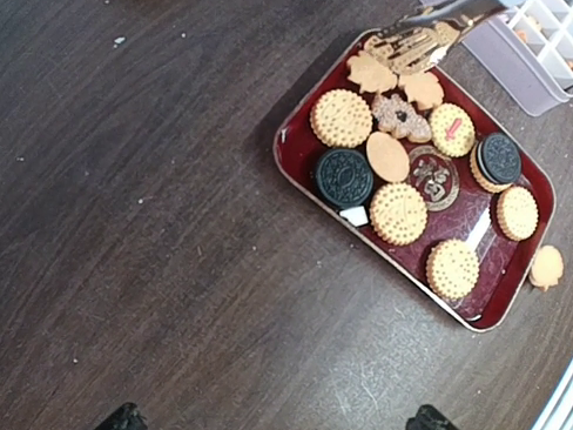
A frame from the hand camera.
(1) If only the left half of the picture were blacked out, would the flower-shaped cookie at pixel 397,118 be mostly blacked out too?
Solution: no
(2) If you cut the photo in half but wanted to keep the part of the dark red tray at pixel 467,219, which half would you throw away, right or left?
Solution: left
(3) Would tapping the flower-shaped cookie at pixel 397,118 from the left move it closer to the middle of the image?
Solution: no
